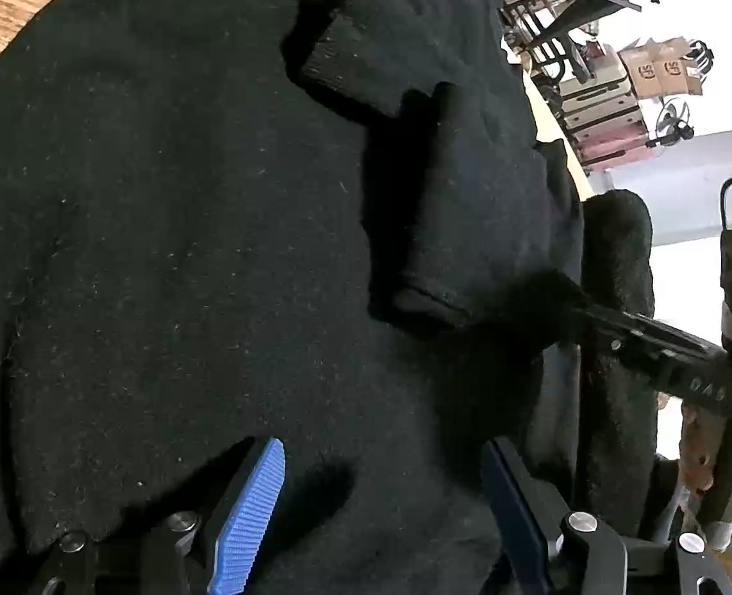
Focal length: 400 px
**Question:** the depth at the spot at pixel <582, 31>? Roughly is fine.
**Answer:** 1.8 m

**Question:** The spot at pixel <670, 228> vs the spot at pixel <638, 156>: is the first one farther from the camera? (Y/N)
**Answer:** Y

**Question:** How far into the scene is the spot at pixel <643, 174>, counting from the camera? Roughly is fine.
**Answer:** 3.1 m

